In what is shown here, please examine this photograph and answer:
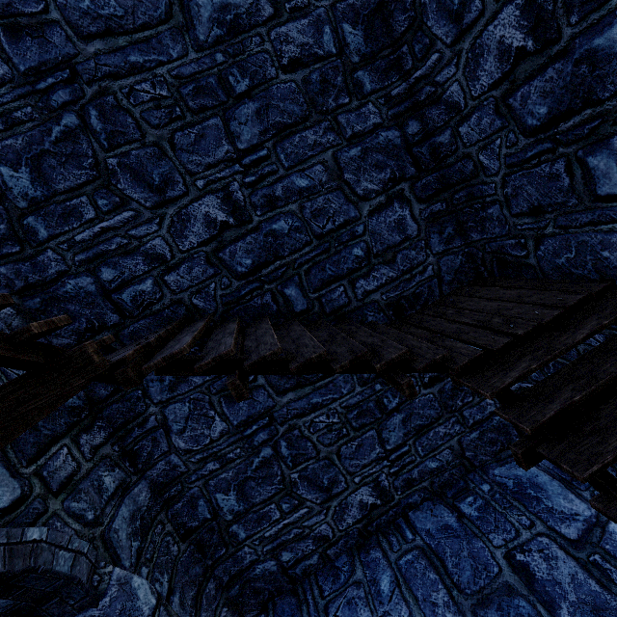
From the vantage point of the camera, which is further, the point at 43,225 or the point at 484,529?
the point at 484,529

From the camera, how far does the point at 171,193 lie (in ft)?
13.2

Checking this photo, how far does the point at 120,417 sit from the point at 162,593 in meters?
2.15

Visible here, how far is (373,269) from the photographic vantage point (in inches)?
184

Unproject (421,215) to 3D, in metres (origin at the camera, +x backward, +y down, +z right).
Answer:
(-4.72, -1.42, 1.73)

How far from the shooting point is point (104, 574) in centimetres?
300

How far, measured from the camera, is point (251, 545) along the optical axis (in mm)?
4852

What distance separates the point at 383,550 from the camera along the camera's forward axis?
4.96m

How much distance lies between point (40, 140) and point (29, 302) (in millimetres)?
1947

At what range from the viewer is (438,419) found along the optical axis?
5.23 metres

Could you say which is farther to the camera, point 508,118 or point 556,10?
point 508,118

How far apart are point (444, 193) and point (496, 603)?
17.8 ft

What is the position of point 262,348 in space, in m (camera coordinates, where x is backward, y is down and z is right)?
(-2.75, 0.36, -0.41)

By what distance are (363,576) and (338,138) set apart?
6.55m

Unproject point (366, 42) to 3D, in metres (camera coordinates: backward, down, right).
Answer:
(-4.26, -3.67, 0.80)

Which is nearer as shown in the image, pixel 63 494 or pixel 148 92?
pixel 63 494

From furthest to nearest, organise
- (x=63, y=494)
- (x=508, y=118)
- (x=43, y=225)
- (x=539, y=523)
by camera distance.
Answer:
(x=539, y=523)
(x=43, y=225)
(x=508, y=118)
(x=63, y=494)

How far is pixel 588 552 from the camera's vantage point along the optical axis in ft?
12.5

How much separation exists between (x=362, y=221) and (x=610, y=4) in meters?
2.86

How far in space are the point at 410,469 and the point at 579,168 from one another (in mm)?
4754

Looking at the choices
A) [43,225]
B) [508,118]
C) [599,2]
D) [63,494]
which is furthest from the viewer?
[43,225]

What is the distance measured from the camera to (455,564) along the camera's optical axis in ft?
14.2

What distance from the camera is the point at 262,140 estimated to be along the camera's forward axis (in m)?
4.16
